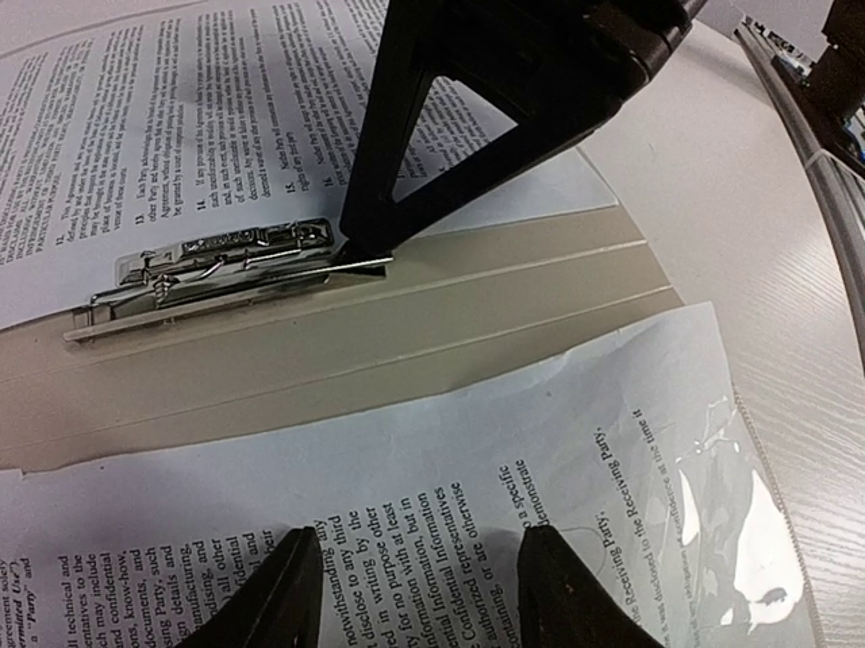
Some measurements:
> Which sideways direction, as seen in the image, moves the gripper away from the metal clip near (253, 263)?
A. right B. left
A
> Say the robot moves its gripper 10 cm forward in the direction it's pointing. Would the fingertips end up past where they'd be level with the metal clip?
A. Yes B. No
A
